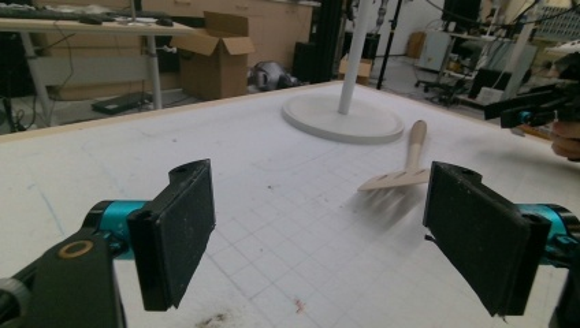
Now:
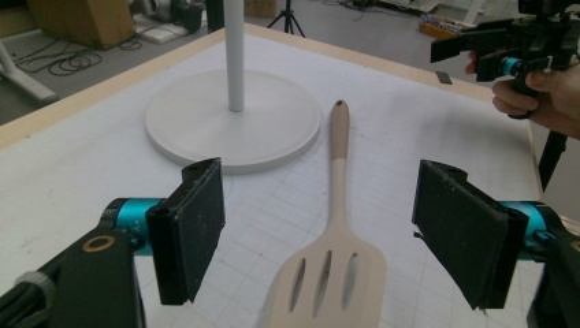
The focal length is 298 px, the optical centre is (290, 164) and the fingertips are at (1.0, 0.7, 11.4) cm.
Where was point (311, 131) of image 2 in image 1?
[395, 130]
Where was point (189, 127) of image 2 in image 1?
[310, 115]
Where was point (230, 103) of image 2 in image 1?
[339, 108]
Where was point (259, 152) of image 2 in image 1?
[357, 132]
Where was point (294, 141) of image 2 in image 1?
[382, 132]
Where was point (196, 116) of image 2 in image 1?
[315, 111]
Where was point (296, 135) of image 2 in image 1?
[384, 130]
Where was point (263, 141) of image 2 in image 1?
[360, 128]
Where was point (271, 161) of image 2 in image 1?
[365, 138]
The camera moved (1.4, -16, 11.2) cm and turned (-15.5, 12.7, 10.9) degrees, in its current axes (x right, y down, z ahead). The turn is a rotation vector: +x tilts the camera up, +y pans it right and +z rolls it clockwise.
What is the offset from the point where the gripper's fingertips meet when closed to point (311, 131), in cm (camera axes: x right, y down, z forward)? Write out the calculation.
Match in image 1: (395, 130)
Lens distortion: small
Corrected for the turn = (395, 130) rotated by (15.5, -12.7, -10.9) degrees = (314, 34)
Shift in y = 34 − 131 = -97 px
Pixels from centre = 34 − 164 = -130 px
Depth = (focal length × move down − pixels from centre × move ahead) ÷ shift = (298 × (-16) − (-130) × 11.2) ÷ (-97) = (-4768 − (-1456)) ÷ (-97) = -3312 ÷ (-97) = 34.1 cm
Right of the camera = (x − centre x) × depth ÷ focal length = (311 − 290) × 34.1 ÷ 298 = 2.4 cm
Down from the camera = (y − centre y) × depth ÷ focal length = (131 − 164) × 34.1 ÷ 298 = -3.8 cm
From the fingertips = (right, down, depth) − fingertips = (2.4, -3.8, 34.1) − (1.0, 0.7, 11.4) = (1.4, -4.5, 22.7) cm
Between the fingers? no
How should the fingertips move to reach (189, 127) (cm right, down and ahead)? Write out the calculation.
Match in image 1: (310, 115)
Lens distortion: small
Corrected for the turn = (310, 115) rotated by (15.5, -12.7, -10.9) degrees = (223, 28)
Shift in y = 28 − 127 = -99 px
Pixels from centre = 28 − 164 = -136 px
Depth = (focal length × move down − pixels from centre × move ahead) ÷ shift = (298 × (-16) − (-136) × 11.2) ÷ (-99) = (-4768 − (-1523.2)) ÷ (-99) = -3244.8 ÷ (-99) = 32.8 cm
Right of the camera = (x − centre x) × depth ÷ focal length = (189 − 290) × 32.8 ÷ 298 = -11.1 cm
Down from the camera = (y − centre y) × depth ÷ focal length = (127 − 164) × 32.8 ÷ 298 = -4.1 cm
From the fingertips = (right, down, depth) − fingertips = (-11.1, -4.1, 32.8) − (1.0, 0.7, 11.4) = (-12.1, -4.8, 21.4) cm
Between the fingers? no
